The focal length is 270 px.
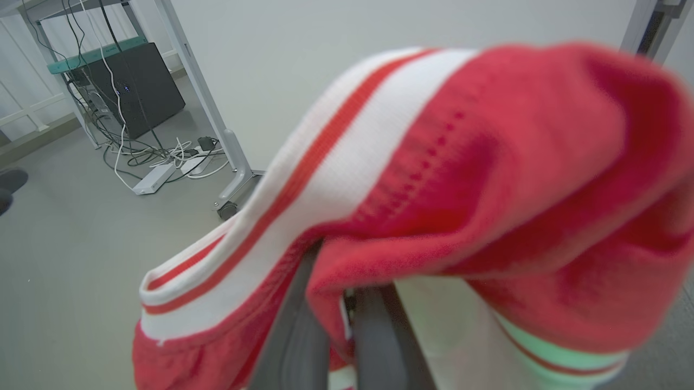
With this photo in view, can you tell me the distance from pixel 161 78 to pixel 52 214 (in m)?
1.117

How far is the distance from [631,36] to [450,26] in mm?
311

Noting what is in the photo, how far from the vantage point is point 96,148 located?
162.6cm

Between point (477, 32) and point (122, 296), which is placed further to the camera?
point (122, 296)

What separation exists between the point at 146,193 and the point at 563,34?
56.85 inches

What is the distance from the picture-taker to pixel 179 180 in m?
1.164

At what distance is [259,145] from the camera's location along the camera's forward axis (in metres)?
0.891

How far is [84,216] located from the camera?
1.060 meters

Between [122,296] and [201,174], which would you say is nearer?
[122,296]

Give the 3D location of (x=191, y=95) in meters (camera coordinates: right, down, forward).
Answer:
(-1.256, -0.798, 2.133)

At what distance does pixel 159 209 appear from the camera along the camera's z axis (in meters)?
1.018

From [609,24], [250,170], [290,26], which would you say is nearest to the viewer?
[609,24]

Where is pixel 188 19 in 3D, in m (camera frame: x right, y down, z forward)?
(-0.413, -0.459, 0.679)

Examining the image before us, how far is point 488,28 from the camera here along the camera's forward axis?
0.491 meters

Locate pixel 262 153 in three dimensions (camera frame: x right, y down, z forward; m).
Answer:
(-0.283, -0.138, 0.911)

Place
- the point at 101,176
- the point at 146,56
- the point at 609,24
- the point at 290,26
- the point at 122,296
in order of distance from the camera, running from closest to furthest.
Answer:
the point at 609,24 < the point at 290,26 < the point at 122,296 < the point at 101,176 < the point at 146,56

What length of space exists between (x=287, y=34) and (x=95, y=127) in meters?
1.740

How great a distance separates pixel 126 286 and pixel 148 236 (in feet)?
0.658

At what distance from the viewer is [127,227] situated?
961 millimetres

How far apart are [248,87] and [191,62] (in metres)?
0.190

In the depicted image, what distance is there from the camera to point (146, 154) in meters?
1.422

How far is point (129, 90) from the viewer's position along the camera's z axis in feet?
5.109

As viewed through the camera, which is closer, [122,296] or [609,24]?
[609,24]
